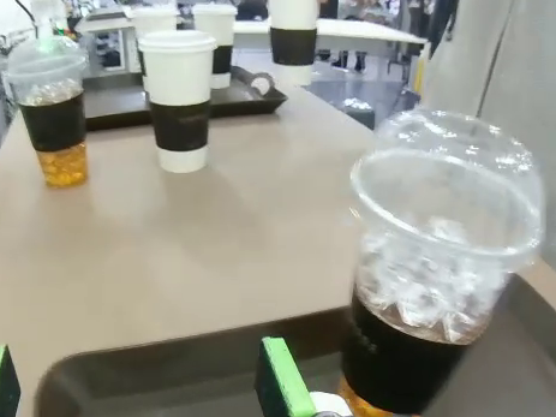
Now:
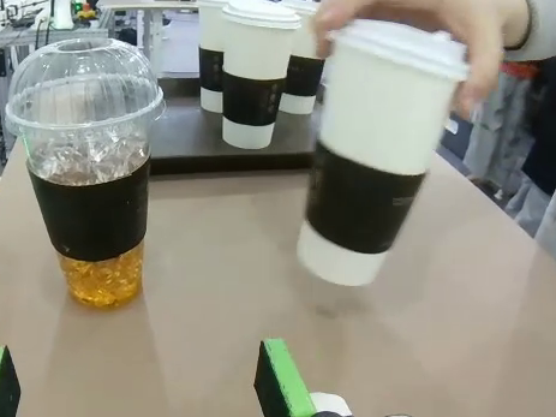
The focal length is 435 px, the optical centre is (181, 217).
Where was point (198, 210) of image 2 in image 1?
[131, 143]
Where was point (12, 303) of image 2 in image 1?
[12, 191]
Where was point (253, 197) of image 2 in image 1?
hidden
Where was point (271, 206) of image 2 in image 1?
hidden
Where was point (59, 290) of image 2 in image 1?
[40, 183]
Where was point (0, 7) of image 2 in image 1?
out of view
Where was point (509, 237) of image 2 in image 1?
[369, 144]
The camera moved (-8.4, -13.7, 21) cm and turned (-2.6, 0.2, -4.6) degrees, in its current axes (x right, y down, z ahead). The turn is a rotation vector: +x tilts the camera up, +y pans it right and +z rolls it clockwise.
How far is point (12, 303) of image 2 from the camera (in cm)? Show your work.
In image 1: (12, 191)
Lens distortion: too large to triangulate
Estimated depth ≈ 30.3 cm
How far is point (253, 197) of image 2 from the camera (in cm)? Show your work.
In image 1: hidden, so can't triangulate
Estimated depth ≈ 44.0 cm
